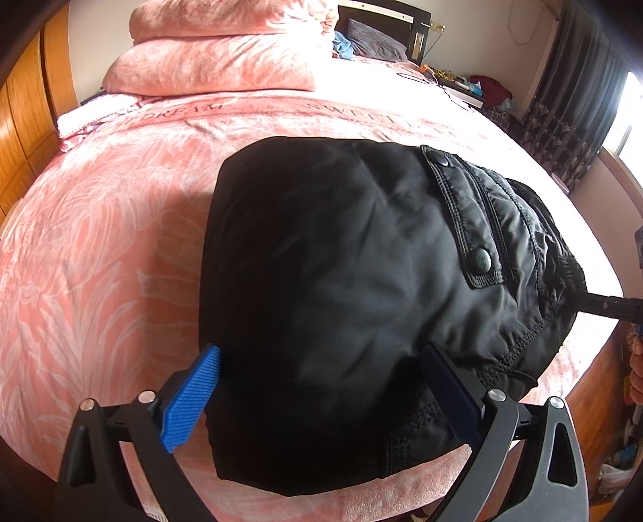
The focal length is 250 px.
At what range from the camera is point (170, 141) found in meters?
0.306

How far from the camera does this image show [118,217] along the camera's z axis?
20.5 centimetres

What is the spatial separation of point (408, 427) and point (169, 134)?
49.2cm

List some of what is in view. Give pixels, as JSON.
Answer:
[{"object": "pink bedspread", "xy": [101, 249]}]

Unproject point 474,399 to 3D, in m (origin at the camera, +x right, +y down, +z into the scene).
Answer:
(0.050, 0.042, 0.062)

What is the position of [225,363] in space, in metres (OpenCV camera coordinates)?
(-0.046, 0.044, 0.107)

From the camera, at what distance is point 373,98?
534 mm

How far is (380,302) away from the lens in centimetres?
11.4

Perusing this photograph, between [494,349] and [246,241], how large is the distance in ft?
0.508

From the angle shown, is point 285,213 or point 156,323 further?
point 156,323

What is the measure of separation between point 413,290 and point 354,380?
5.3 centimetres

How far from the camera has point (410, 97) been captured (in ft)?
2.055

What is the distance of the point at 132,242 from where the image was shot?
19.1cm

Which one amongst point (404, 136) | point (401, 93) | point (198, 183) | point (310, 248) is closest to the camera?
point (310, 248)

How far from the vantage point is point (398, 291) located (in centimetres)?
11.8

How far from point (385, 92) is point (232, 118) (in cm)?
52.4

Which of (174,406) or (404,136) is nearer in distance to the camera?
(174,406)

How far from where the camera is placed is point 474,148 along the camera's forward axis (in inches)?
17.76
